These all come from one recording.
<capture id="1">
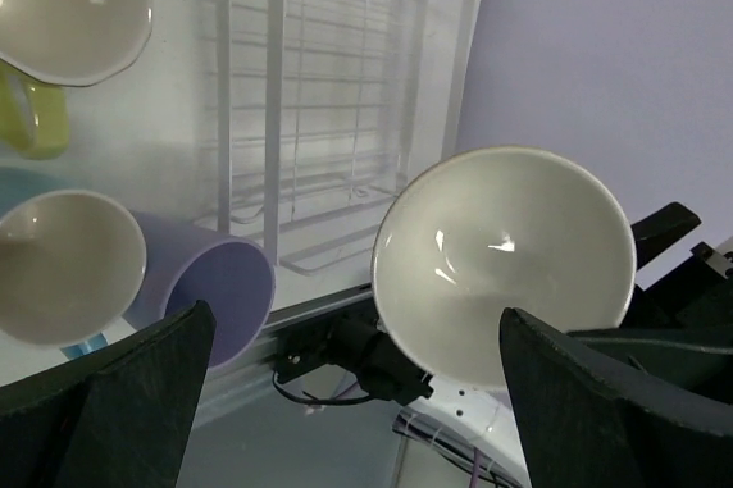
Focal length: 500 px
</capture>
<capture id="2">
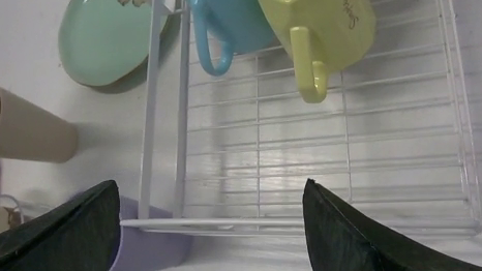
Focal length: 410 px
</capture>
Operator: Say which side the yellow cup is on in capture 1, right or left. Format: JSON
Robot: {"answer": "left"}
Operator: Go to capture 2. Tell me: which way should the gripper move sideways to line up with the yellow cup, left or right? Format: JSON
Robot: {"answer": "right"}
